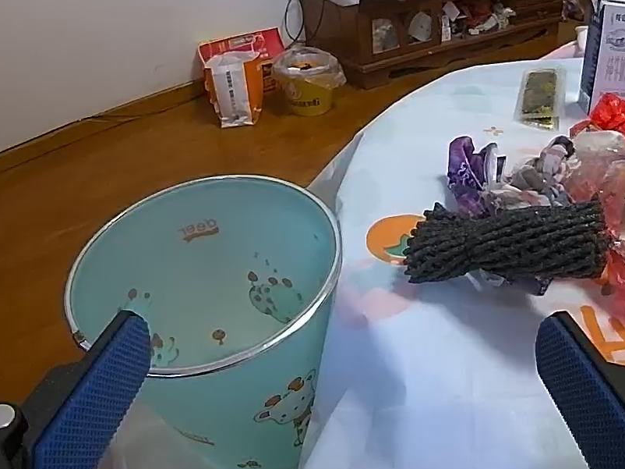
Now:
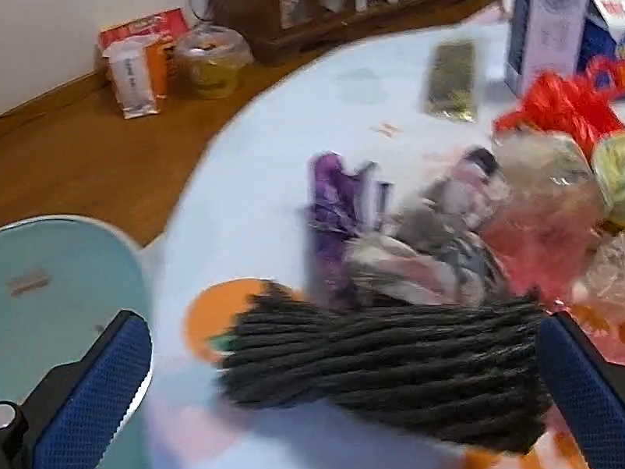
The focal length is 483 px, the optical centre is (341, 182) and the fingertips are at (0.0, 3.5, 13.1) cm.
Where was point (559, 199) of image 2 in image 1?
[613, 171]
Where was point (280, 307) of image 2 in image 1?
[445, 217]
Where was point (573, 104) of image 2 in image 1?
out of view
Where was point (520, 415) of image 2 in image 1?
[591, 257]
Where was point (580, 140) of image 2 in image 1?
out of view
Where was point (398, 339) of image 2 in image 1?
[524, 219]
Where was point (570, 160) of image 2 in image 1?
[621, 148]
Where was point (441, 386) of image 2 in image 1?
[547, 250]
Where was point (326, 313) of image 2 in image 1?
[474, 219]
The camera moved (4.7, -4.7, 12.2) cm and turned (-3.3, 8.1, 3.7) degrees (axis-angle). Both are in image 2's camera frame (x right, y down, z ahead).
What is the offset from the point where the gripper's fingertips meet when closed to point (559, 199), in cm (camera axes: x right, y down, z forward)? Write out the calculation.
Match in image 1: (613, 171)
Lens distortion: too large to triangulate
Estimated depth ≈ 22.8 cm
Right of the camera ≈ 11.1 cm
Down from the camera ≈ 0.9 cm
Offset = (right, down, depth) - fingertips = (11.1, 0.9, 22.8) - (0.0, 3.5, 13.1) = (11.1, -2.6, 9.7) cm
Would closing now pinch that exact spot? no
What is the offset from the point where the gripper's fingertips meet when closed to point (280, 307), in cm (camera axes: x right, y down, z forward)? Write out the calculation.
Match in image 1: (445, 217)
Lens distortion: small
Without the rotation = (445, 217) rotated by (3.3, -8.1, -3.7) degrees = (376, 184)
Shift in y = 184 - 307 = -123 px
Pixels from centre = 184 - 182 = 2 px
Depth = (focal length * move down - pixels from centre * move ahead) / shift = (483 * (-4.7) - 2 * 12.2) / (-123) = (-2270.1 - 24.4) / (-123) = -2294.5 / (-123) = 18.7 cm
Right of the camera ≈ -2.4 cm
Down from the camera ≈ 5.0 cm
Offset = (right, down, depth) - fingertips = (-2.4, 5.0, 18.7) - (0.0, 3.5, 13.1) = (-2.4, 1.5, 5.6) cm
Would closing now pinch that exact spot? no
